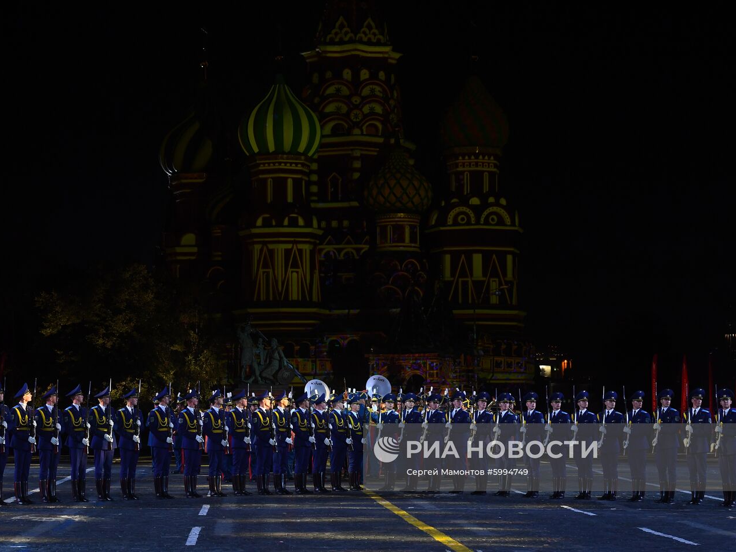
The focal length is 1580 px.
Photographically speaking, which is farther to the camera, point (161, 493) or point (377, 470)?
point (377, 470)

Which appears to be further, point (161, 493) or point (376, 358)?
point (376, 358)

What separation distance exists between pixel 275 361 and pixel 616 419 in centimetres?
3942

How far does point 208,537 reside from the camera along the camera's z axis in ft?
69.3

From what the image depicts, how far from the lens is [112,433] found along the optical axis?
2925 cm

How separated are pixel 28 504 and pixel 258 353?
40.3 m

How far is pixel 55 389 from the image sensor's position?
93.9ft

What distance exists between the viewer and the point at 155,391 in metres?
61.0

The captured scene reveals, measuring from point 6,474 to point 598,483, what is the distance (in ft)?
48.7

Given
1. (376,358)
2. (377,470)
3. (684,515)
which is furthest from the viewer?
(376,358)

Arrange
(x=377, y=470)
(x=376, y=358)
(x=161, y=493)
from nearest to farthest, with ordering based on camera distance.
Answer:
(x=161, y=493)
(x=377, y=470)
(x=376, y=358)

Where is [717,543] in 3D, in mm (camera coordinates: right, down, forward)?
(4497, 3435, 20358)

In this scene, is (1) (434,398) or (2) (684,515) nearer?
(2) (684,515)

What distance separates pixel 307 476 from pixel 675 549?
1991 cm

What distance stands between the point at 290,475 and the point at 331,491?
22.6 feet

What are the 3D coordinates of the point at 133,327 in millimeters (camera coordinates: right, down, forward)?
(-9085, 2008, 61159)

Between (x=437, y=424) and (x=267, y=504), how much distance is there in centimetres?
522

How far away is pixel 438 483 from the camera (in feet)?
104

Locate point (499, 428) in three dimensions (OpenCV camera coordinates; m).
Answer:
(2.52, 2.93, 30.45)

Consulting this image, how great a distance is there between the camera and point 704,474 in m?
28.3

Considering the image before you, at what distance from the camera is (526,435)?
29.9m

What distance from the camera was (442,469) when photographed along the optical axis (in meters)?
32.0

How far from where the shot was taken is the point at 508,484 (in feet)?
100
